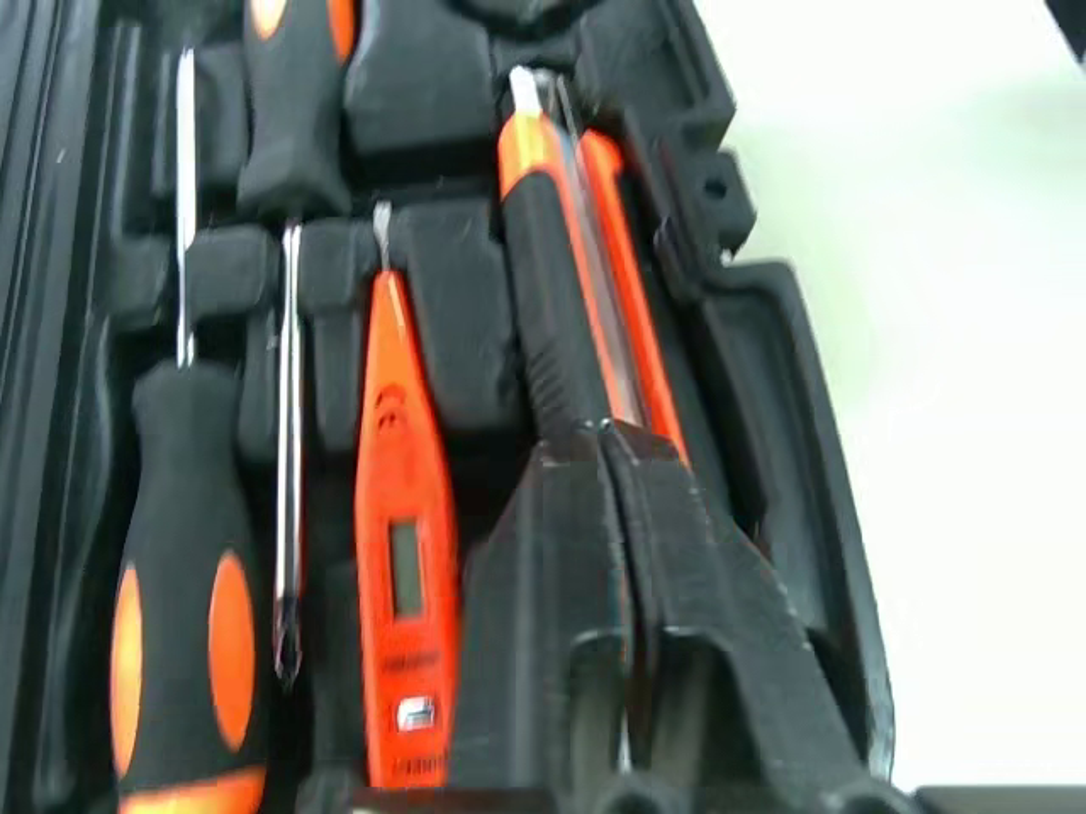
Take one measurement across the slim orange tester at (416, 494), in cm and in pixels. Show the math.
True size ≈ 1.7 cm
Opposite edges: (357, 498), (450, 493)
Size in pixels = √((450 − 357)² + (498 − 493)²) = 93 px
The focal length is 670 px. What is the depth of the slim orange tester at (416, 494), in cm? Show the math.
Depth = focal length × true size / size in pixels = 670 × 1.7 / 93 = 12.2 cm
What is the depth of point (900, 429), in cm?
15.2
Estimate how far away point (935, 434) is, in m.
0.15
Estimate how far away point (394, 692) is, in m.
0.11
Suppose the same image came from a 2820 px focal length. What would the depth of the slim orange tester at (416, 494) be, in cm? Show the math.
Depth = focal length × true size / size in pixels = 2820 × 1.7 / 93 = 51.5 cm
